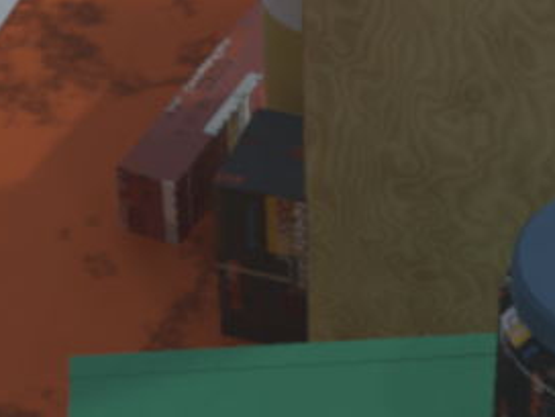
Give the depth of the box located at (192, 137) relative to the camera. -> roughly 125 cm
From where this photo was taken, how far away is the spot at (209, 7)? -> roughly 143 cm
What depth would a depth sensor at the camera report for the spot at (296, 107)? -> roughly 118 cm
